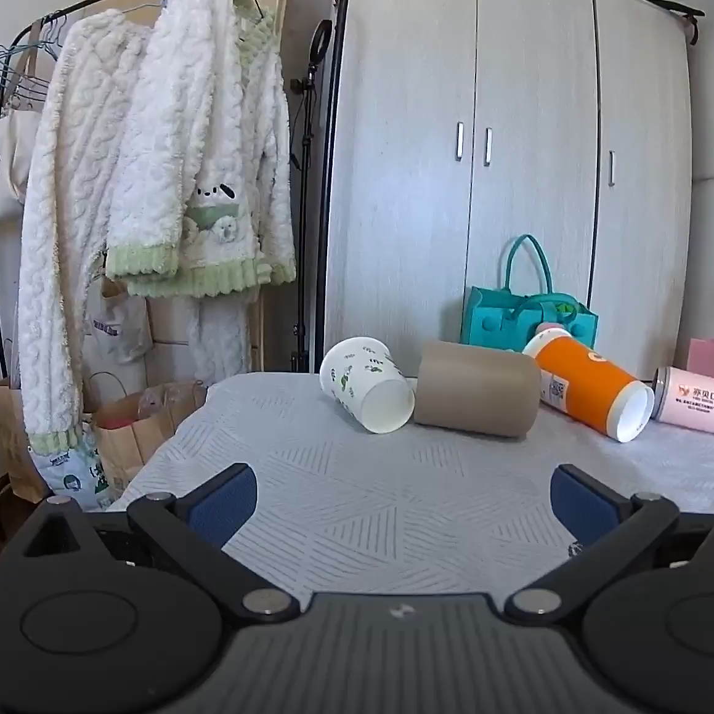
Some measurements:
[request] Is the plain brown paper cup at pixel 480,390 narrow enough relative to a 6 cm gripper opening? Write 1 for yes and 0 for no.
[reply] 0
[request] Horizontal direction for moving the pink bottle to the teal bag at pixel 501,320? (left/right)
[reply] left
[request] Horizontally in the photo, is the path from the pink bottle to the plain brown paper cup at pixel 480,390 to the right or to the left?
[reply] left
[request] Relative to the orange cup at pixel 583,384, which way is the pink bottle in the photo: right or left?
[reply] right
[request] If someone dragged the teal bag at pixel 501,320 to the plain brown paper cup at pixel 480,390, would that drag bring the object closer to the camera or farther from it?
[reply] closer
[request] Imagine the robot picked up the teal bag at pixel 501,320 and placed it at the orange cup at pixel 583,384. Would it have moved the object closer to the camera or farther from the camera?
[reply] closer
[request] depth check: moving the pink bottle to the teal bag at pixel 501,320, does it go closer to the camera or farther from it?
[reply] farther
